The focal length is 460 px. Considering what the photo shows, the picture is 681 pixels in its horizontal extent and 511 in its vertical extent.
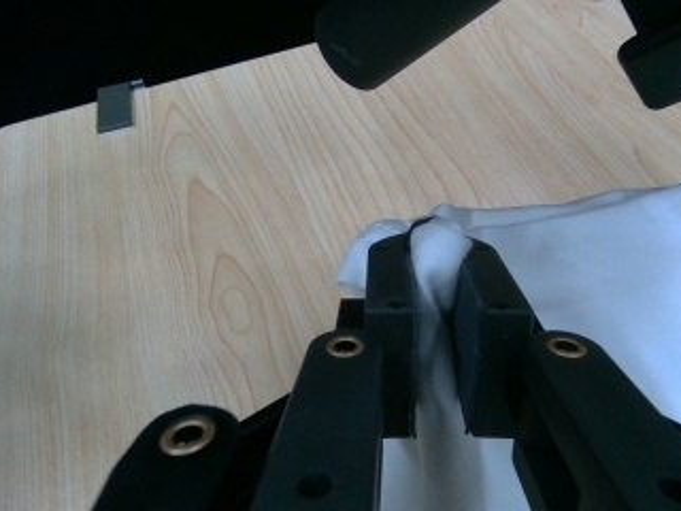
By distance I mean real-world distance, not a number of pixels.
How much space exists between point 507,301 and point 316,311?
13.7 cm

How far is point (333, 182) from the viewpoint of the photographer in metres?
0.251

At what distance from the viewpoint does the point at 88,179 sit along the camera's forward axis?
27.1 cm

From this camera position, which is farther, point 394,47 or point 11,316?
point 11,316

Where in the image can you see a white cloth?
[675, 309]

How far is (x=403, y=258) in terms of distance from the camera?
95 millimetres

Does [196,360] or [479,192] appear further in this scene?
[479,192]

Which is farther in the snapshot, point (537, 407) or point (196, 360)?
point (196, 360)

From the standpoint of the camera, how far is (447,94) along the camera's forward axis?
0.285 m

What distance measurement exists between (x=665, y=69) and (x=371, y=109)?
21.1 cm

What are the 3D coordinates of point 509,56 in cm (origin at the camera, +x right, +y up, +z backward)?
(11.5, 13.5, -30.3)

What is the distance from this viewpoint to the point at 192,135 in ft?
0.935

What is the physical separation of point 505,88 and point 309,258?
17.1cm

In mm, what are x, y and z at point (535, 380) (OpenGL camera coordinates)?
(29, -19, -67)

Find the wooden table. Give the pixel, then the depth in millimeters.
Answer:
(175, 245), 237 millimeters

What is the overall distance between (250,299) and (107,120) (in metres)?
0.167

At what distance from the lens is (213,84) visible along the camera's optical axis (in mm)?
312

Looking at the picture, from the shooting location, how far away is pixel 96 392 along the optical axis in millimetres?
197

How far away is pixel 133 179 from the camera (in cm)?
26.7
